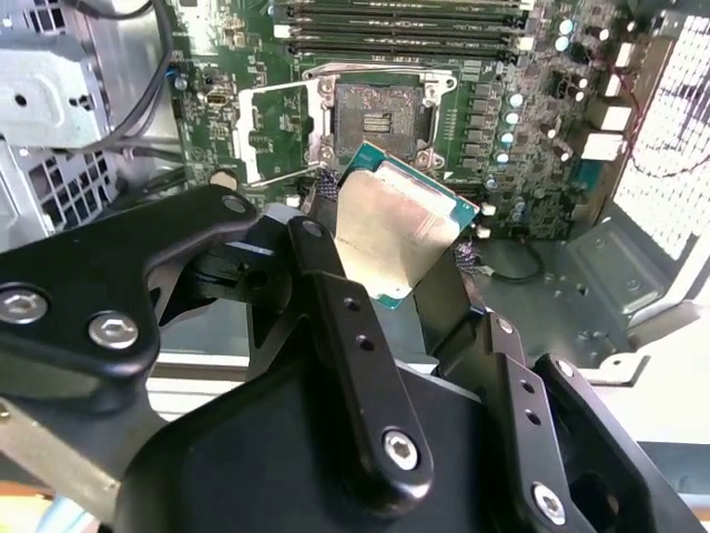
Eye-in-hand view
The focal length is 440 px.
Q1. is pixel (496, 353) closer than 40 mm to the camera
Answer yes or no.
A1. No.

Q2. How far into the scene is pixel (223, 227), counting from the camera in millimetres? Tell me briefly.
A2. In this image, the depth of pixel (223, 227) is roughly 95 mm.

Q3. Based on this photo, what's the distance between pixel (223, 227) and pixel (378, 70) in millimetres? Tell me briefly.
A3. The direct distance between pixel (223, 227) and pixel (378, 70) works out to 231 mm.

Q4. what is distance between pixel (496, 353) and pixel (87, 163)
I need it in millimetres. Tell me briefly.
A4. The segment joining pixel (496, 353) and pixel (87, 163) has a length of 321 mm.

